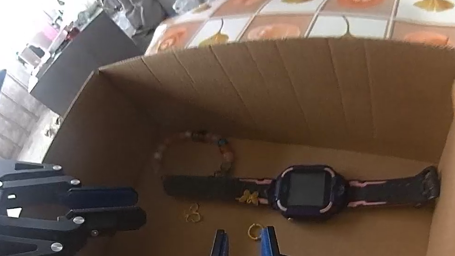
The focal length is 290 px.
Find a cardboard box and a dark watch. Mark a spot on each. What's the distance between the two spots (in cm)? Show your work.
Cardboard box: at (369, 109), depth ≈ 17.0 cm
Dark watch: at (307, 191), depth ≈ 20.3 cm
Gap across the image ≈ 6.5 cm
Depth gap = 20.3 - 17.0 = 3.3 cm
Straight-line distance = sqrt(gap across the image^2 + depth gap^2) = sqrt(6.5^2 + 3.3^2) = 7.3 cm
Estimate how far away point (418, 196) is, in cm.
16.7
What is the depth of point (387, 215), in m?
0.185
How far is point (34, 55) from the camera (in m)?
1.233
